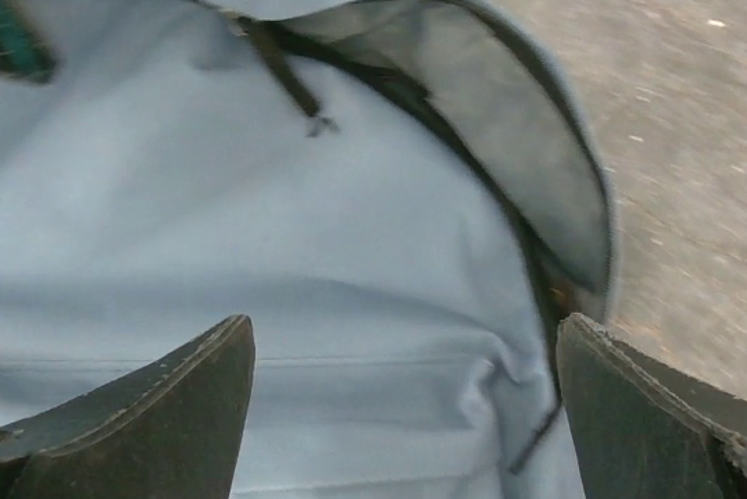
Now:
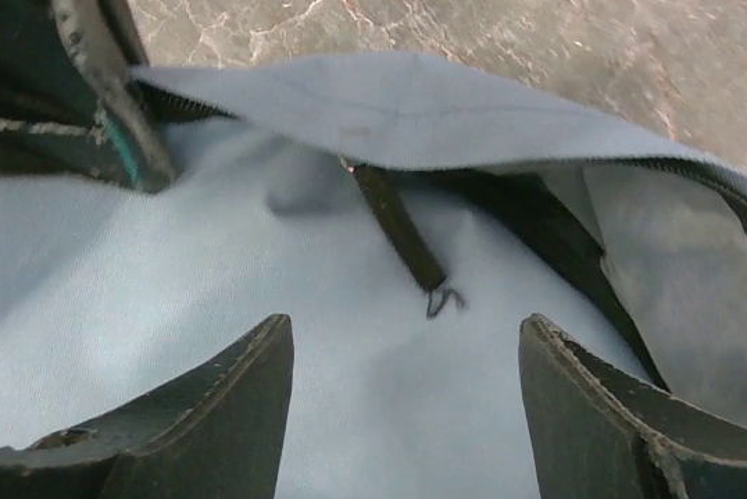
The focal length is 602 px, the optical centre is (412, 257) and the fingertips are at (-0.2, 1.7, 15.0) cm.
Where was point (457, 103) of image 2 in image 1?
out of view
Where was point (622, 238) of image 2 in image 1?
[429, 71]
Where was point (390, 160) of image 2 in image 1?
[265, 13]
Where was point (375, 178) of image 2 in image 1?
[262, 38]
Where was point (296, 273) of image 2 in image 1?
[216, 113]
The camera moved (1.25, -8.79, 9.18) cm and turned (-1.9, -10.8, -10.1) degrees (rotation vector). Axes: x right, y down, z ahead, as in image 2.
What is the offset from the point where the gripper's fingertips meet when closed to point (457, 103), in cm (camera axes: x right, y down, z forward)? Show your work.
In image 1: out of view, so can't triangulate
Depth ≈ 17.0 cm
Right of the camera = (x - centre x) · depth / focal length = (457 - 412) · 17.0 / 602 = 1.3 cm
Down from the camera = (y - centre y) · depth / focal length = (103 - 257) · 17.0 / 602 = -4.3 cm
From the fingertips = (right, down, depth) - fingertips = (1.3, -4.3, 17.0) - (-0.2, 1.7, 15.0) = (1.5, -6.0, 2.0) cm
If I closed now, would that point be between the fingertips? no
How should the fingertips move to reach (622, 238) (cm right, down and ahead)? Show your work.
In image 1: (429, 71)
Lens distortion: small
Corrected for the turn = (429, 71) rotated by (1.9, 10.8, 10.1) degrees = (581, 60)
Shift in y = 60 - 238 = -178 px
Pixels from centre = 60 - 257 = -197 px
Depth = (focal length · move down - pixels from centre · move ahead) / shift = (602 · (-8.79) - (-197) · 9.18) / (-178) = (-5291.58 - (-1808.46)) / (-178) = -3483.12 / (-178) = 19.6 cm
Right of the camera = (x - centre x) · depth / focal length = (622 - 412) · 19.6 / 602 = 6.8 cm
Down from the camera = (y - centre y) · depth / focal length = (238 - 257) · 19.6 / 602 = -0.6 cm
From the fingertips = (right, down, depth) - fingertips = (6.8, -0.6, 19.6) - (-0.2, 1.7, 15.0) = (7.0, -2.3, 4.6) cm
If I closed now, would that point be between the fingertips? no
